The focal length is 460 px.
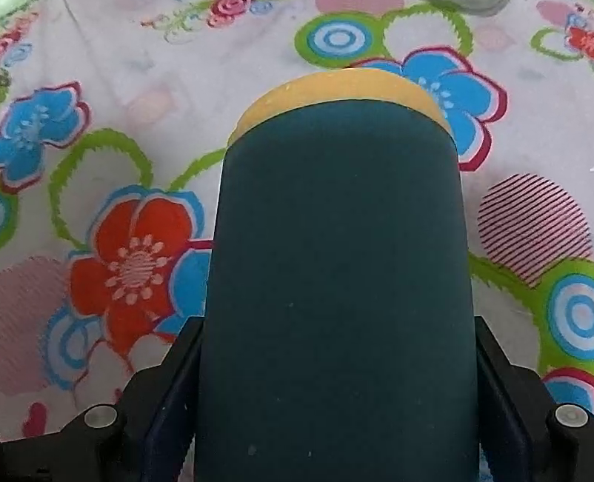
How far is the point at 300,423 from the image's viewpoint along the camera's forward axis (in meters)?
0.077

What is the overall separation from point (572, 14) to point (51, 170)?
0.354m

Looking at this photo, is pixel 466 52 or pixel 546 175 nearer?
pixel 546 175

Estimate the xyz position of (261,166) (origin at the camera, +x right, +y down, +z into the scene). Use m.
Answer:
(-0.008, -0.017, 0.102)

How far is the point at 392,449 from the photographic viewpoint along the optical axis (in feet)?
0.241

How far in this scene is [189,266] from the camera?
0.180 m

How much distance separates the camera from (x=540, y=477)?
61 millimetres

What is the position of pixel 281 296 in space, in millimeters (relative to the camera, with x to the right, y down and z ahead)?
(-3, 11, 88)

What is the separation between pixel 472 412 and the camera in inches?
3.30

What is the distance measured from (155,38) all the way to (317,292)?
245 mm

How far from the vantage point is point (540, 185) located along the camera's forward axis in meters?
0.185

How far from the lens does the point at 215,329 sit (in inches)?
3.76

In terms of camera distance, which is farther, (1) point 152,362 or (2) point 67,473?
(1) point 152,362

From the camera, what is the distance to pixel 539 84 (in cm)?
21.8

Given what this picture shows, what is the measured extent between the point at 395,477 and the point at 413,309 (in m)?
0.032

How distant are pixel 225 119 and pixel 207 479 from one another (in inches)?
6.87

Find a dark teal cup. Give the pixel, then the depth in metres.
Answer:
(338, 319), 0.083 metres

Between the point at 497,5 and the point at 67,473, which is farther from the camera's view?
the point at 497,5
